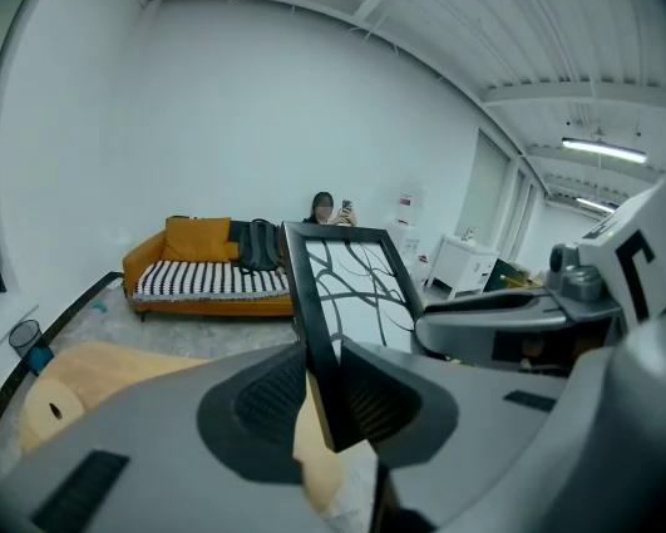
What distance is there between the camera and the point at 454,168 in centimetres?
204.5

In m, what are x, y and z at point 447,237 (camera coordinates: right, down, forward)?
(1.578, -0.374, 2.388)

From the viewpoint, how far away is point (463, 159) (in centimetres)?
204.2

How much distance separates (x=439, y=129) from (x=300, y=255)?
2611 millimetres

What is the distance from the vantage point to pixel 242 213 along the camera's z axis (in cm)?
145.7

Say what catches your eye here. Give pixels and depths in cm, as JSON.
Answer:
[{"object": "sofa", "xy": [213, 280], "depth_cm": 108.7}]

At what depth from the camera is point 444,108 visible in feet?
5.413

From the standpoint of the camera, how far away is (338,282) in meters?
0.135

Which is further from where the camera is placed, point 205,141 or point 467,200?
point 467,200

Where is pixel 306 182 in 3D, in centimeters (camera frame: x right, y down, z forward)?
(-22.7, -73.7, 154.1)

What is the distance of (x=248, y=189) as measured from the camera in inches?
54.83

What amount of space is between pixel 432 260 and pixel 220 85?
3089mm

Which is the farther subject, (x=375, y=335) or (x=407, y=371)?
(x=375, y=335)

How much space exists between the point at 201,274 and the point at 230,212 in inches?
23.65

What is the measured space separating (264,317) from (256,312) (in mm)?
247

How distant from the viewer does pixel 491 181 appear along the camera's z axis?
2435 millimetres

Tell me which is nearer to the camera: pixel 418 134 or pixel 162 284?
pixel 162 284

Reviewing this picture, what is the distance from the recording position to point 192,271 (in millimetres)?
1085
